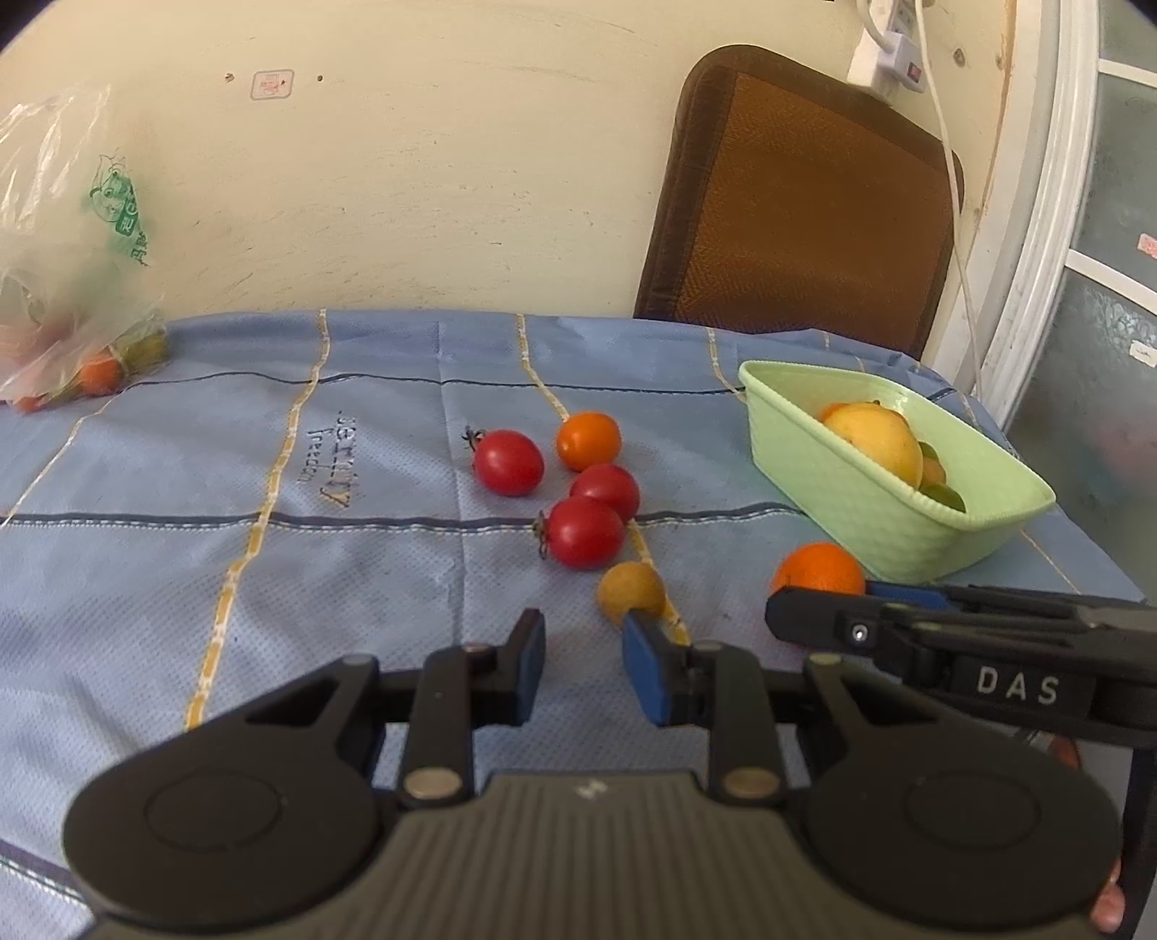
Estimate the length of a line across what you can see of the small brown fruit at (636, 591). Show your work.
Physical size ≈ 2.4 cm
Endpoints: (595, 596), (664, 588)
Size in pixels = sqrt((664 - 595)^2 + (596 - 588)^2) = 69 px
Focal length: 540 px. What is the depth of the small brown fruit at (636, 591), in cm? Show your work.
Distance from the camera = focal length * physical size / size in pixels = 540 * 2.4 / 69 = 18.8 cm
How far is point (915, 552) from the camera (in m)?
0.211
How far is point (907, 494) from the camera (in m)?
0.195
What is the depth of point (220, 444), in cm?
23.1
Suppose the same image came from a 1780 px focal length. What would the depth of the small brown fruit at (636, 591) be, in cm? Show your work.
Distance from the camera = focal length * physical size / size in pixels = 1780 * 2.4 / 69 = 61.9 cm
